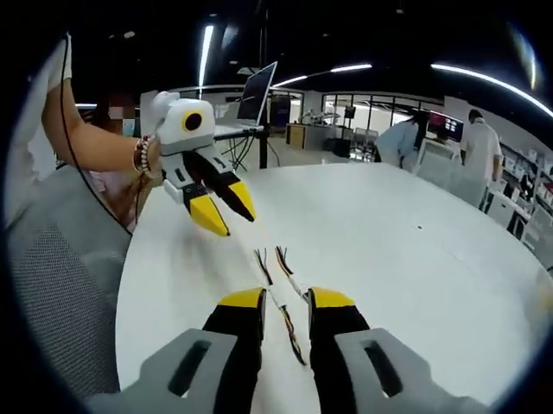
- Distance of the spot at pixel [308, 125] from the lens, in millimetres?
- 4901 mm.
- Distance of the spot at pixel [298, 77] from the lens, in millimetres?
- 4889 mm.
- Distance of the spot at pixel [289, 304] from the lens, in millimetres?
- 195 mm.
- Distance of the spot at pixel [255, 201] from the lens, in millimetres?
- 427 mm.
